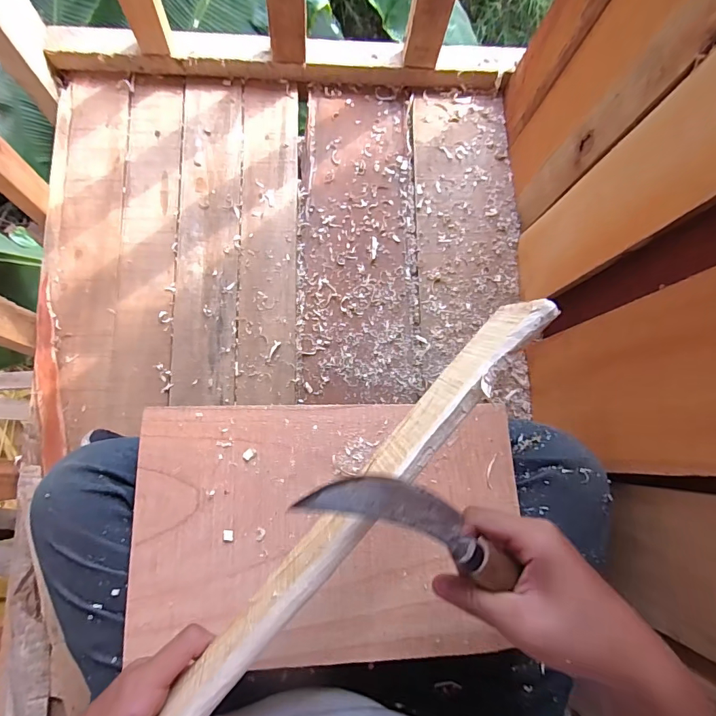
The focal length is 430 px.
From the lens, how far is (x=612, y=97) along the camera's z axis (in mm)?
475

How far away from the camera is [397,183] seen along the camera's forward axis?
2.226ft

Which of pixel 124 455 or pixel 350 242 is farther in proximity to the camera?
pixel 350 242

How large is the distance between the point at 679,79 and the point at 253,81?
0.565m

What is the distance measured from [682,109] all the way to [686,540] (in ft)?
1.195

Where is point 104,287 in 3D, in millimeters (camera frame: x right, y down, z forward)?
(-371, -102, 596)

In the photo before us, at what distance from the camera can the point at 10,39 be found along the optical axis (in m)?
0.553

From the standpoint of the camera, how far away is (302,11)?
0.586 meters

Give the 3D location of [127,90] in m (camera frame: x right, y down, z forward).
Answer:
(-0.361, -0.417, 0.645)

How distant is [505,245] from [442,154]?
177 mm

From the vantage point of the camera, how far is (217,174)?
0.647 m

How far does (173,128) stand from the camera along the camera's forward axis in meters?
0.654

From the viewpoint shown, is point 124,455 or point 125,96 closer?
point 124,455

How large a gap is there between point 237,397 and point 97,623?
307 mm

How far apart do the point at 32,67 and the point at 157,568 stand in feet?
2.357

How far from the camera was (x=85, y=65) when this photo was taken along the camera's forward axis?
0.628 metres

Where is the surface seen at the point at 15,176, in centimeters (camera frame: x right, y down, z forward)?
(-46.1, -24.4, 54.4)

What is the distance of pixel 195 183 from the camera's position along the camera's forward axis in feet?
2.104

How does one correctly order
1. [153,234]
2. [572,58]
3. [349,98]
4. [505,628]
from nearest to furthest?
[505,628]
[572,58]
[153,234]
[349,98]

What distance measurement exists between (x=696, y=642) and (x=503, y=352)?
1.099ft

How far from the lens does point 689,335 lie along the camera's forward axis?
0.384m

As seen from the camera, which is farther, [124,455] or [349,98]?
[349,98]

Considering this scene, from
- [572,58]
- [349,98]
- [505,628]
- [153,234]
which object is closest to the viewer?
[505,628]
